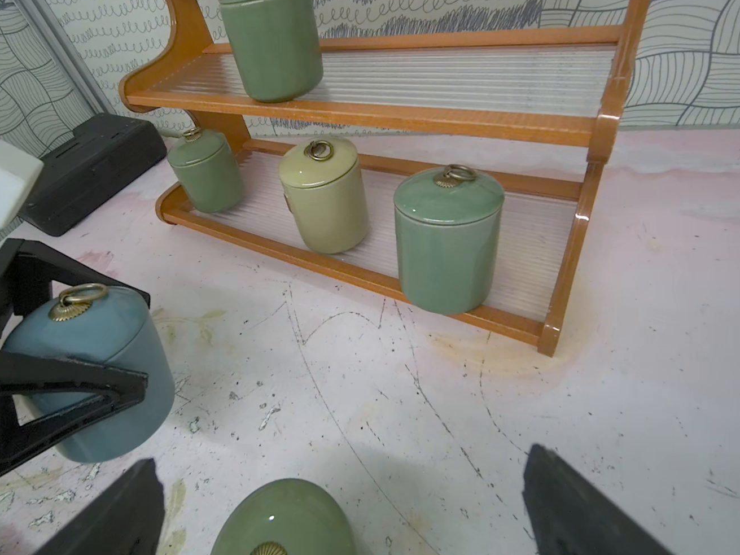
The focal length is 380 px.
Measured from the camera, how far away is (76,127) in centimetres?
66.2

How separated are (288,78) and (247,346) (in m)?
0.229

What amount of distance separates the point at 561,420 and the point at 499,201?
0.148 metres

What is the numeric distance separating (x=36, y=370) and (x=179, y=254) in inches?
12.65

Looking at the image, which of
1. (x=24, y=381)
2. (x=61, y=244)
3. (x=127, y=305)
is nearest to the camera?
(x=24, y=381)

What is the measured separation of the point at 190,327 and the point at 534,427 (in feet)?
1.067

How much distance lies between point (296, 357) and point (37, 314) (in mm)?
194

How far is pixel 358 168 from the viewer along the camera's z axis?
35.9cm

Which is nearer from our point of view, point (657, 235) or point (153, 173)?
point (657, 235)

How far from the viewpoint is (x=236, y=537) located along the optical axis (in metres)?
0.185

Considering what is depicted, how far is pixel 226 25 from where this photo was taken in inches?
11.32

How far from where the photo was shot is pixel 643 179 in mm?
418

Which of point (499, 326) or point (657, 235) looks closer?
point (499, 326)

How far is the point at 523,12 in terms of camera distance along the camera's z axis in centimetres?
44.2

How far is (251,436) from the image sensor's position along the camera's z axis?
306mm

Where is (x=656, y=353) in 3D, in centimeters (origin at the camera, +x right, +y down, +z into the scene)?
(20.9, 5.1, 29.9)

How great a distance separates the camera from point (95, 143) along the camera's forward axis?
58.9cm

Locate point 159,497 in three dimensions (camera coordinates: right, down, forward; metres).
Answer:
(-0.054, 0.052, 0.095)

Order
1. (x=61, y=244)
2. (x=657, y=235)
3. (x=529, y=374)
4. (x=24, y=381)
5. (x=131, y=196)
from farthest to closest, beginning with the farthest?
(x=131, y=196) → (x=61, y=244) → (x=657, y=235) → (x=529, y=374) → (x=24, y=381)

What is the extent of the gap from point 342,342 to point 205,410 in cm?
13.2

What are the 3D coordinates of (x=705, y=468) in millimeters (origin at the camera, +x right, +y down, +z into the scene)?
(201, 107, 252)

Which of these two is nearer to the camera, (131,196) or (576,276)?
(576,276)

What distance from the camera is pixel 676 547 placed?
23.0cm
